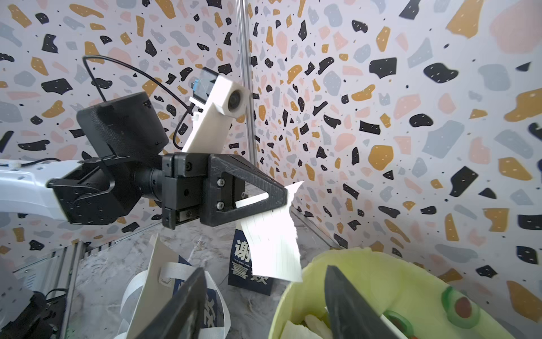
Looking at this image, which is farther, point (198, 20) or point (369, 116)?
point (198, 20)

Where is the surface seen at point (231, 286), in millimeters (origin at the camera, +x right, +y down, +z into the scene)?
(-101, 310, 536)

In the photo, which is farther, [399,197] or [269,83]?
[269,83]

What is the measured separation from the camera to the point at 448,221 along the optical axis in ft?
1.263

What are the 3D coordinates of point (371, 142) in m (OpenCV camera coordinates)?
(0.258, -0.060, 0.469)

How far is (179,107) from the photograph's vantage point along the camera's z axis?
71.9 cm

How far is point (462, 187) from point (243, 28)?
2.547 feet

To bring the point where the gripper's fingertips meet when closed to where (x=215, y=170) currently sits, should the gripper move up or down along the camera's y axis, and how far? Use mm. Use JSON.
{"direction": "up", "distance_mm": 49}

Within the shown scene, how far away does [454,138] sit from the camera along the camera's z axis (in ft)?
1.121

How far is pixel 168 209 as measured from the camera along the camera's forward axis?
0.166 meters

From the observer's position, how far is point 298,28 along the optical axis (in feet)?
1.774

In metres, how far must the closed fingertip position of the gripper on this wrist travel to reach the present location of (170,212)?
0.112

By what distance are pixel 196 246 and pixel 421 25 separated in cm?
78.2

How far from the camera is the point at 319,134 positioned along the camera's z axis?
1.958 ft

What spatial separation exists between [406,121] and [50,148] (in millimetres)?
955

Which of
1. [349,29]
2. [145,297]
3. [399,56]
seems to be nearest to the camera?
[145,297]

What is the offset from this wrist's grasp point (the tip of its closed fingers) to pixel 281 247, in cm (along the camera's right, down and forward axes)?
(1.2, 1.3, 7.0)

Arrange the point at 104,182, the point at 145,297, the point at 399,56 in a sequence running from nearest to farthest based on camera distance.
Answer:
the point at 104,182 → the point at 145,297 → the point at 399,56

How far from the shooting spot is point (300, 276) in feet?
0.504

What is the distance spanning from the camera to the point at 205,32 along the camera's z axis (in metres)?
0.673

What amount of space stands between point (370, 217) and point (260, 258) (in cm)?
46.7

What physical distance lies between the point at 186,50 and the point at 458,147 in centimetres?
78.8

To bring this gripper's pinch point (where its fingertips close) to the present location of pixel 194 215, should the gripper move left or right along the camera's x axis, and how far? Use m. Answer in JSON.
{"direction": "left", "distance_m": 0.070}

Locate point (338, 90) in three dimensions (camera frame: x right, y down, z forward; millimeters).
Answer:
(188, -192, 500)

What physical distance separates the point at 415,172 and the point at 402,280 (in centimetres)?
23.8

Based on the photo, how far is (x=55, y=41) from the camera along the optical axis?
498 millimetres
